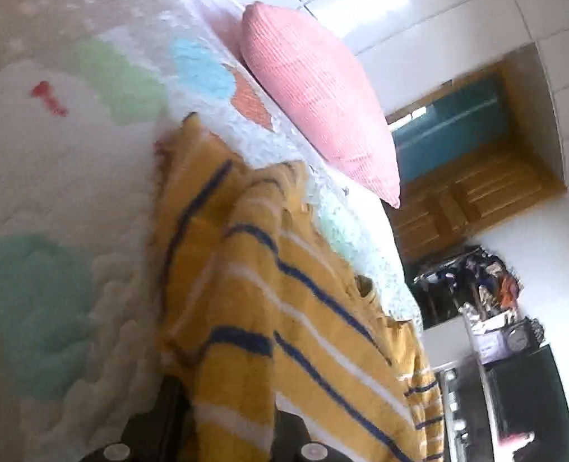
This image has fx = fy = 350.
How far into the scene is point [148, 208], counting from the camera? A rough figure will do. Roughly 163 millimetres.
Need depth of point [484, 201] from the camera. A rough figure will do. Roughly 2655 millimetres.
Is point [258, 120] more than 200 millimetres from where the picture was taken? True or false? True.
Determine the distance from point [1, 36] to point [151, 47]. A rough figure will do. Roughly 160 millimetres.
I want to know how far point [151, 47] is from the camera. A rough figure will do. Roughly 263 millimetres.
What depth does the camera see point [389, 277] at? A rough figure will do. Roughly 662 millimetres.
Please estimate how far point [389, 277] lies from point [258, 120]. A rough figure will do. Roughly 424 millimetres.
